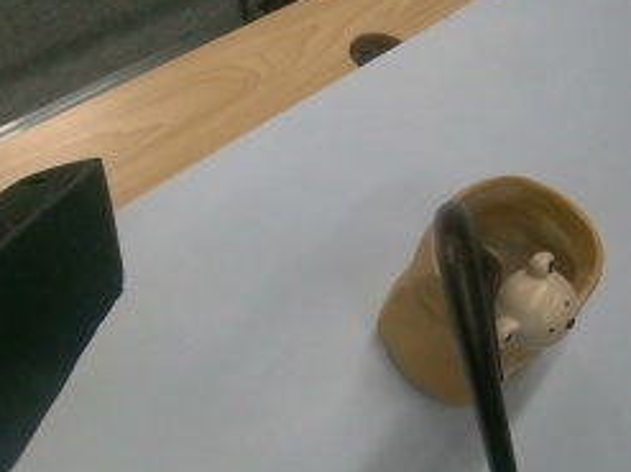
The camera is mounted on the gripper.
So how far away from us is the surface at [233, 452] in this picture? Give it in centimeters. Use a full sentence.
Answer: Judging by eye, the surface at [233, 452] is 24.0 centimeters from the camera.
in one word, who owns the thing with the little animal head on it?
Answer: unknown
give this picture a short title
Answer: tan holder with a little bear
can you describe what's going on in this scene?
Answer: a tan, cup-like holder with a small cream bear head on it sits on a pale surface. dark gripper parts reach in from the left and the bottom, with one in front of the holder. a strip of light wood with a round hole runs along the top left, with dark grey flooring past it.
